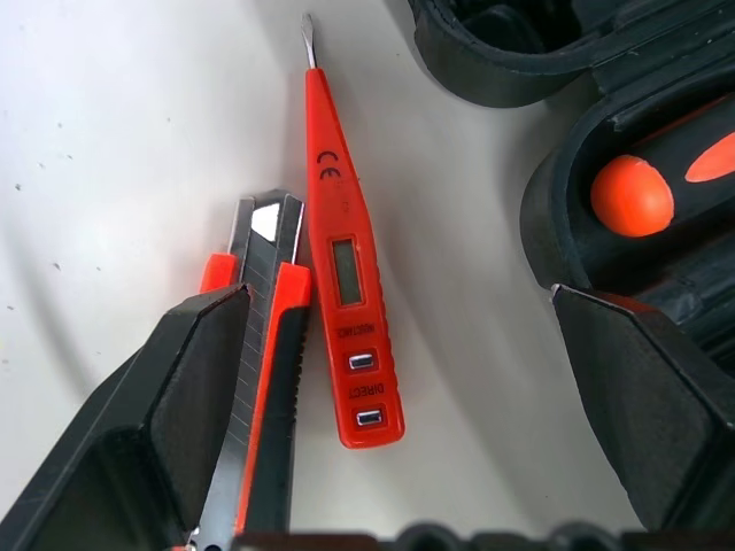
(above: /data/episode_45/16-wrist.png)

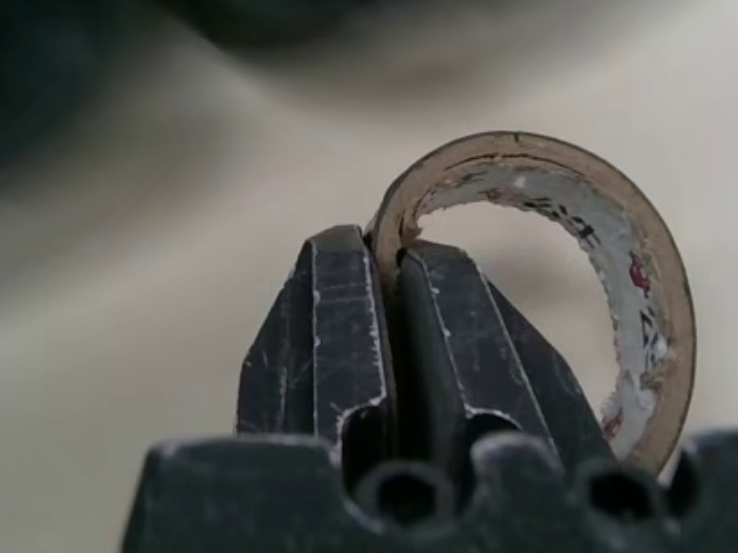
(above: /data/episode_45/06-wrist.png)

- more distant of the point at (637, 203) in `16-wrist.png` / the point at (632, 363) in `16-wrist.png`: The point at (637, 203) in `16-wrist.png`.
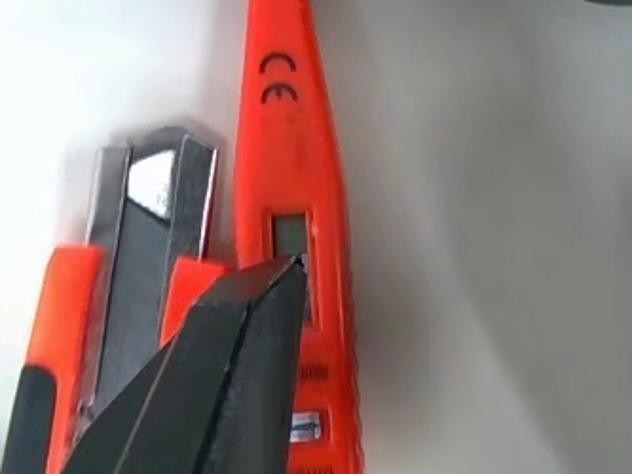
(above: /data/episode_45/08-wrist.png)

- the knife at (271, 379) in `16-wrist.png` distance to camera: 11.5cm.
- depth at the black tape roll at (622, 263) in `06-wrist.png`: 11.4cm.
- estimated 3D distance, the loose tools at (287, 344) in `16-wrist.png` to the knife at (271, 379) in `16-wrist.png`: 1.0cm.
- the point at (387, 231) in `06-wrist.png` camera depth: 10.1cm.
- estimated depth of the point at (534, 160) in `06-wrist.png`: 10.8cm.
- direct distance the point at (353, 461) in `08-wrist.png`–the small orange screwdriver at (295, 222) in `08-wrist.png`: 3.8cm.
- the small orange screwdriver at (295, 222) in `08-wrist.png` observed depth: 11.8cm.
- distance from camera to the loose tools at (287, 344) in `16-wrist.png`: 11.8cm.
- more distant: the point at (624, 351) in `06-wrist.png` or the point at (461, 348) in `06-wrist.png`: The point at (624, 351) in `06-wrist.png`.
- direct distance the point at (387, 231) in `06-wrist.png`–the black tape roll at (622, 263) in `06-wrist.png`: 4.0cm.
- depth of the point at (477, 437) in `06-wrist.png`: 6.4cm.
